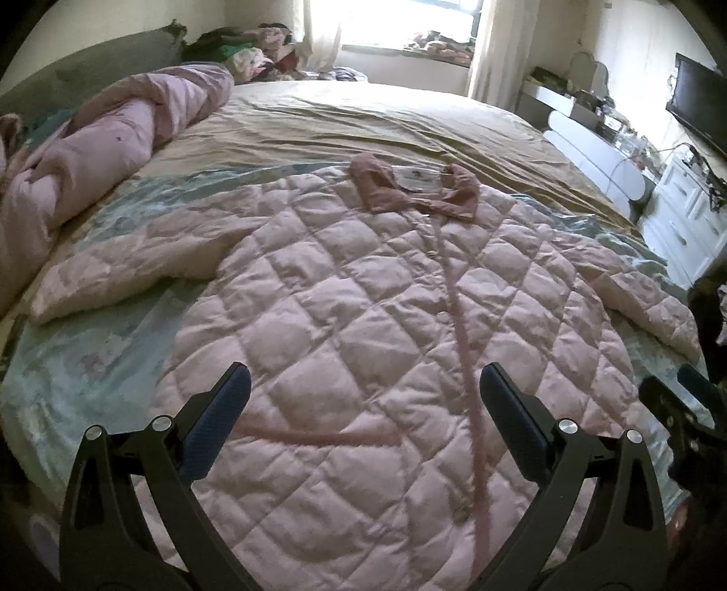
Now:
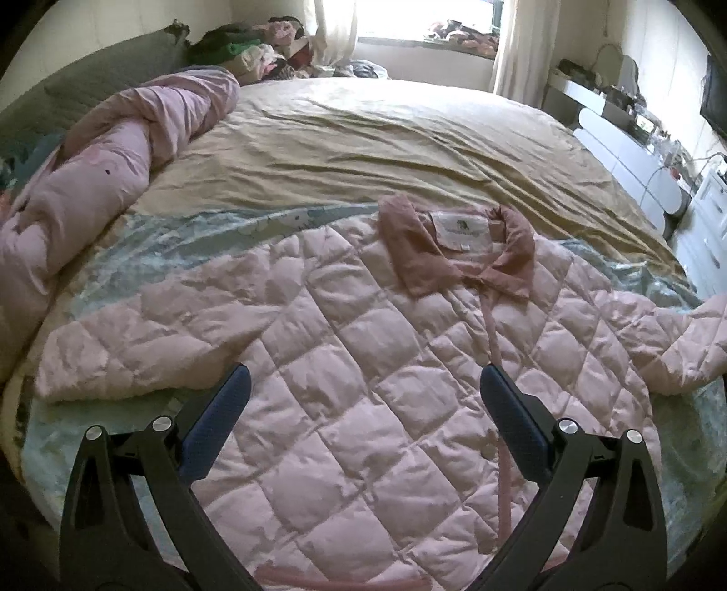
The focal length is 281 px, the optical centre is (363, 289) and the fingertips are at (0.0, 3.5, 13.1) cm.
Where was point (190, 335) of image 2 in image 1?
[192, 236]
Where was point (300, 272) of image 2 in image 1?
[286, 197]
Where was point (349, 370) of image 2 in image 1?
[321, 256]
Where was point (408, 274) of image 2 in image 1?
[370, 199]
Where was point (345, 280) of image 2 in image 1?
[321, 201]
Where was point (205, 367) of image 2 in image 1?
[203, 254]
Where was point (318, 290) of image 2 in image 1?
[299, 207]
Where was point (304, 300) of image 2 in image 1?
[288, 213]
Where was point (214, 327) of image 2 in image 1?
[214, 229]
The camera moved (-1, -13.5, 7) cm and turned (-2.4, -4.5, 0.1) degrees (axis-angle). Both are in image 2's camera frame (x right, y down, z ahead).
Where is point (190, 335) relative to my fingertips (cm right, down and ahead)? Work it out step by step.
Match in image 1: (192, 236)
Lens distortion: too large to triangulate
Depth by eye: about 26.5 cm
Right of the camera: about -19.2 cm
Down from the camera: about 5.0 cm
Offset = (right, down, depth) - fingertips = (-19.2, 5.0, 26.5) - (0.0, 3.5, 13.1) = (-19.2, 1.5, 13.4) cm
Between the fingers? no
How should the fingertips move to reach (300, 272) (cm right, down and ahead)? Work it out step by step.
Match in image 1: (286, 197)
Lens distortion: too large to triangulate
Depth by eye: about 33.0 cm
Right of the camera: about -7.6 cm
Down from the camera: about -2.1 cm
Offset = (right, down, depth) - fingertips = (-7.6, -2.1, 33.0) - (0.0, 3.5, 13.1) = (-7.6, -5.6, 19.9) cm
Between the fingers? no
